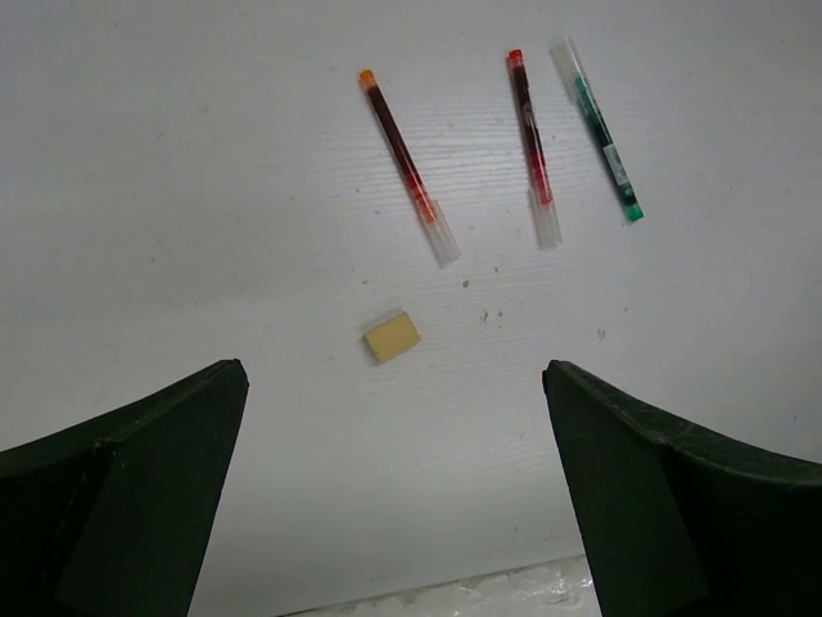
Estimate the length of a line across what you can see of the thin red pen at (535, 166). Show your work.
True size: about 14.1 cm
Endpoints: (512, 50), (551, 245)
Apparent size = sqrt((551 - 512)^2 + (245 - 50)^2) = 199 px
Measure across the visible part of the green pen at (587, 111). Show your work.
True size: about 14.2 cm
Endpoints: (559, 42), (634, 221)
Apparent size = sqrt((634 - 559)^2 + (221 - 42)^2) = 194 px
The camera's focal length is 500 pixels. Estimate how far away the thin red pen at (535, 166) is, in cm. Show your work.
Depth = focal length * true size / apparent size = 500 * 14.1 / 199 = 35.4 cm
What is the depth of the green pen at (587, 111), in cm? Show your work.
Depth = focal length * true size / apparent size = 500 * 14.2 / 194 = 36.6 cm
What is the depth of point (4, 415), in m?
0.307
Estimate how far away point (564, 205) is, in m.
0.365
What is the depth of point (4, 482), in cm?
6.4
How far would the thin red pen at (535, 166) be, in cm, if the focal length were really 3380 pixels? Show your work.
Depth = focal length * true size / apparent size = 3380 * 14.1 / 199 = 239.5 cm
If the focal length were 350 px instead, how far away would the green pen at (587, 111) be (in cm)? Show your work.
Depth = focal length * true size / apparent size = 350 * 14.2 / 194 = 25.6 cm
